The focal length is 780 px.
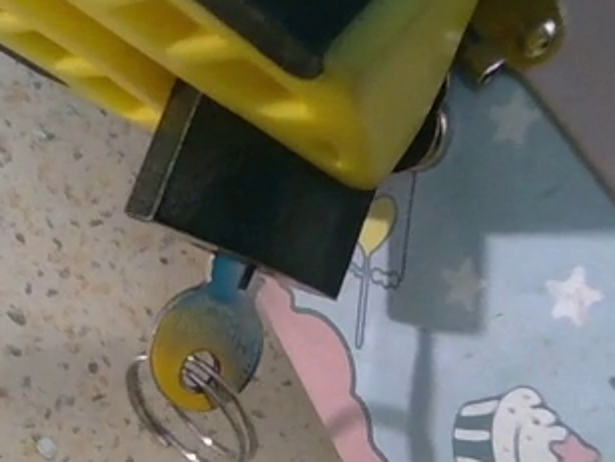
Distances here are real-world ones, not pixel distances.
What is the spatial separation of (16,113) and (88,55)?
0.121 meters

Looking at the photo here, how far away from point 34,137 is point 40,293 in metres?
0.045

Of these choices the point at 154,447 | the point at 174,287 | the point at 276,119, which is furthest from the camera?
the point at 174,287

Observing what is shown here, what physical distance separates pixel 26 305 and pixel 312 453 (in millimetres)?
72

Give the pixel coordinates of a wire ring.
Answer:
(196, 421)

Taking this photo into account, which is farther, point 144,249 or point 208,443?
point 144,249

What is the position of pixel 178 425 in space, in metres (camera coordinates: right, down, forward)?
(-0.028, 0.042, 0.167)

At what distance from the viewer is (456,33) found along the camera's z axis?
0.088 metres

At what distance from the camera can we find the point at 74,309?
173mm

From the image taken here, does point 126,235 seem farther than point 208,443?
Yes

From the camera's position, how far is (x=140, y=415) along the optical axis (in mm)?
166

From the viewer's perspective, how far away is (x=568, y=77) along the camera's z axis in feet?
0.323

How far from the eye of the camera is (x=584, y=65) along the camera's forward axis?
97 mm

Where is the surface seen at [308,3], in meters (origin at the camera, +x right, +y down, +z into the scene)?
(0.000, -0.018, 0.062)

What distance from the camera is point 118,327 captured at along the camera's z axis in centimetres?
17.5

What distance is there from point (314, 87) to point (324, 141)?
0.015 m

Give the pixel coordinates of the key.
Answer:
(210, 343)

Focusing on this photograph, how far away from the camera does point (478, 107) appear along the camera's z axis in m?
0.108

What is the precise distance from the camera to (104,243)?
18.5cm
